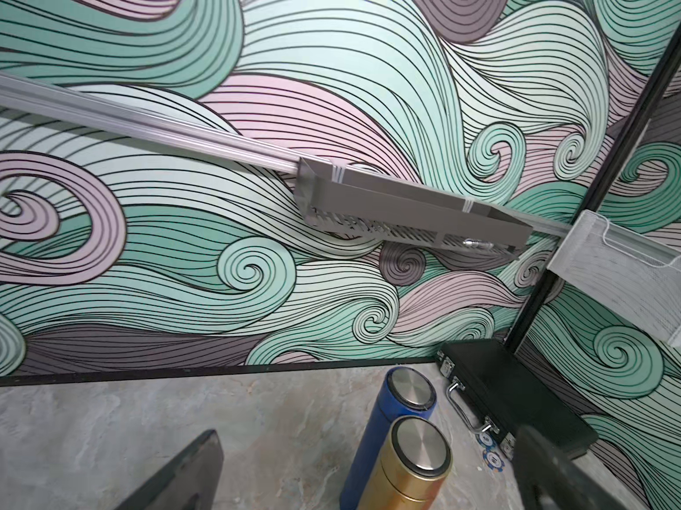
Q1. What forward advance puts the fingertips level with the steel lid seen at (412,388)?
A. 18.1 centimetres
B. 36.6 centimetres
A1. A.

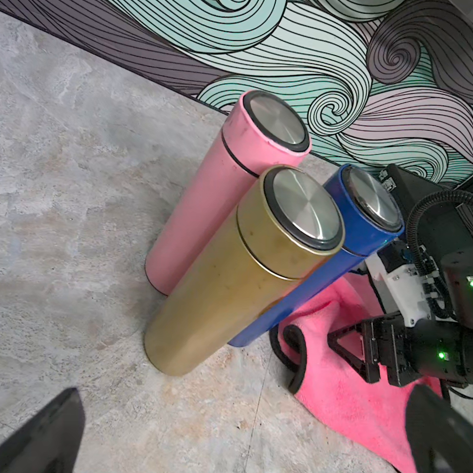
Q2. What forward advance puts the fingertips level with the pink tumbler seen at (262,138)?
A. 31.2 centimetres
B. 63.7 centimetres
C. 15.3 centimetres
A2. C.

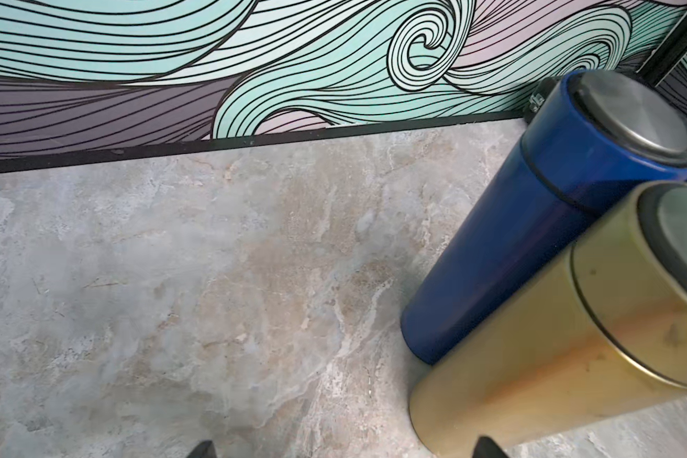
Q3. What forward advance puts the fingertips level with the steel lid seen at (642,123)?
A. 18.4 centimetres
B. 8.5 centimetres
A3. B.

